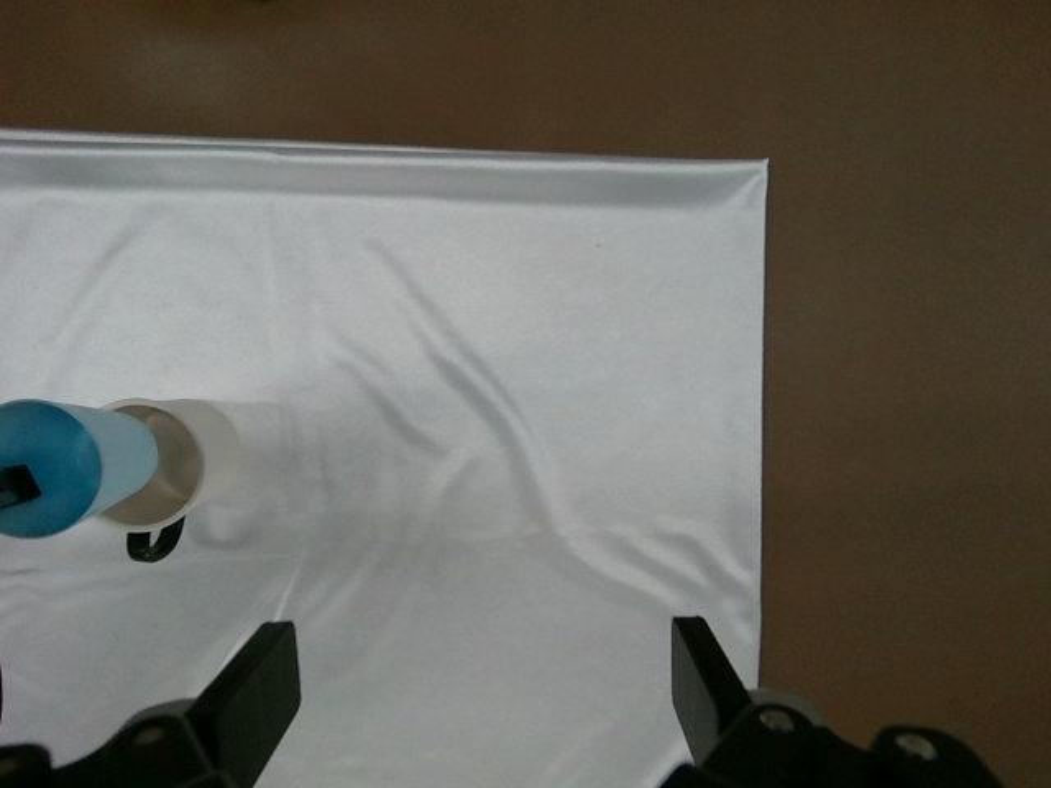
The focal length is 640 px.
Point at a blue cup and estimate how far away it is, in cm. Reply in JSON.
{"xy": [74, 460], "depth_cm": 30.5}
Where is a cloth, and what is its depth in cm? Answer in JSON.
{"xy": [483, 361], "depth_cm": 54.8}
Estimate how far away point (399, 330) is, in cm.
54.2
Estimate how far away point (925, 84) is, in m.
0.568
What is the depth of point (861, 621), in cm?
58.0
